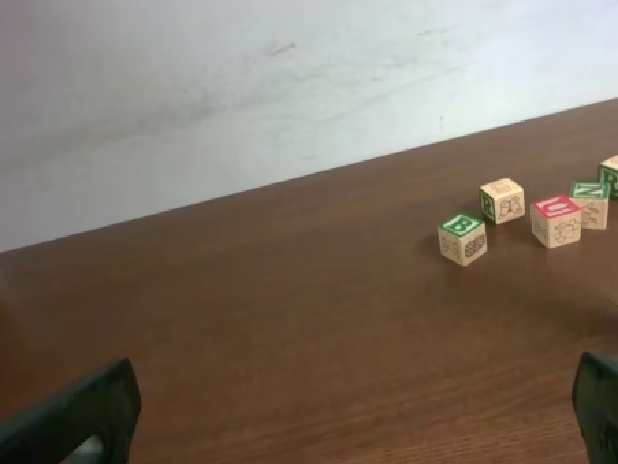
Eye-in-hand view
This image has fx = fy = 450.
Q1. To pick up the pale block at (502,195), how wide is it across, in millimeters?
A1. 39 millimetres.

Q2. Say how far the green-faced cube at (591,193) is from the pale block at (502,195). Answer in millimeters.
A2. 74 millimetres.

